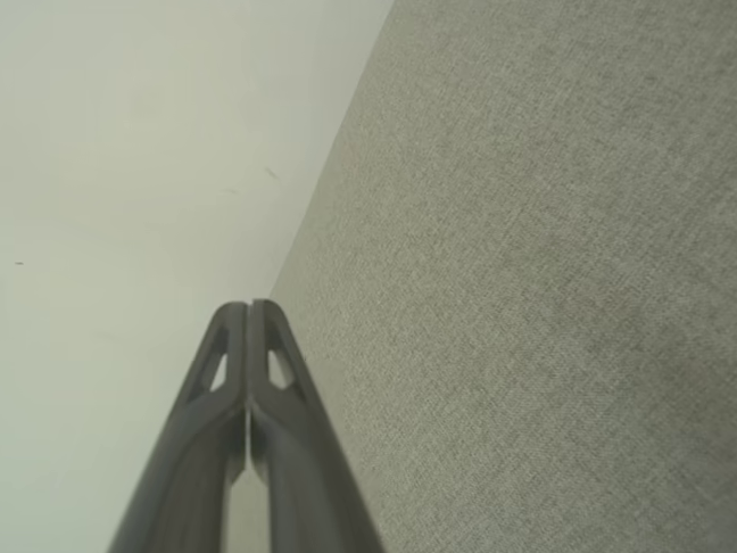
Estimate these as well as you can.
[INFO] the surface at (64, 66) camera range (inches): 16.9
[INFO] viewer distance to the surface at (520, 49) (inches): 10.1
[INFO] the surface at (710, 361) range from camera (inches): 6.1
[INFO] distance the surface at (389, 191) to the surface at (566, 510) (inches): 8.1
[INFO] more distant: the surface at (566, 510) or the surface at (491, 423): surface at (491, 423)
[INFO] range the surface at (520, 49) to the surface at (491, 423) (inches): 6.3
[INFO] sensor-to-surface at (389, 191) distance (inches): 13.2
